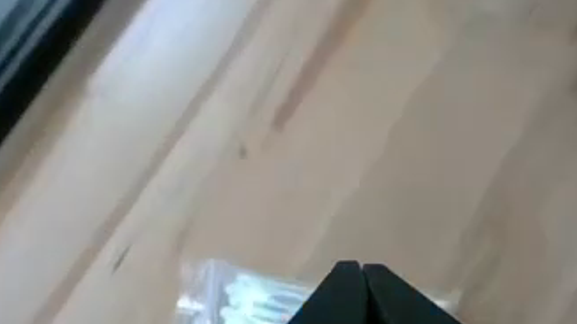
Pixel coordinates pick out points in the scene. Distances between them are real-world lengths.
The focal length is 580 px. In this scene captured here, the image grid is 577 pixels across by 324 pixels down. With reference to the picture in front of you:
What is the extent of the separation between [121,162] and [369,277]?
0.209m

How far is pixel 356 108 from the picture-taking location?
249 millimetres

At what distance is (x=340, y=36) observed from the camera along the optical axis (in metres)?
0.267

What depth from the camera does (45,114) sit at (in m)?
0.311

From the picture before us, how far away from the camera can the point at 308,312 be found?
81mm

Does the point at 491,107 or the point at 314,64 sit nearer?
the point at 491,107

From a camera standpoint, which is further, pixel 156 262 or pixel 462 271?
pixel 156 262

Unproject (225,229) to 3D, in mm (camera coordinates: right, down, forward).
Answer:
(-27, 29, 248)

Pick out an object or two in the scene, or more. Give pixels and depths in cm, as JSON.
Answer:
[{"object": "white crinkly packet", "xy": [229, 316], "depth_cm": 22.4}]

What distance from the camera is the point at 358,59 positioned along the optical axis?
25.9 cm

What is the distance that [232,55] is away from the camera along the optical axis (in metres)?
0.284

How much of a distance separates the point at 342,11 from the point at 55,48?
0.519 feet

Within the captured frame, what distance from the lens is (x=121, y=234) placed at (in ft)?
0.869

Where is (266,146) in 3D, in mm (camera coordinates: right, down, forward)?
(-10, -7, 258)

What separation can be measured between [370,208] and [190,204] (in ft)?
0.270

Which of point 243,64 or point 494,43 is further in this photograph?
point 243,64

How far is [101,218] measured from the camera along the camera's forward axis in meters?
0.272
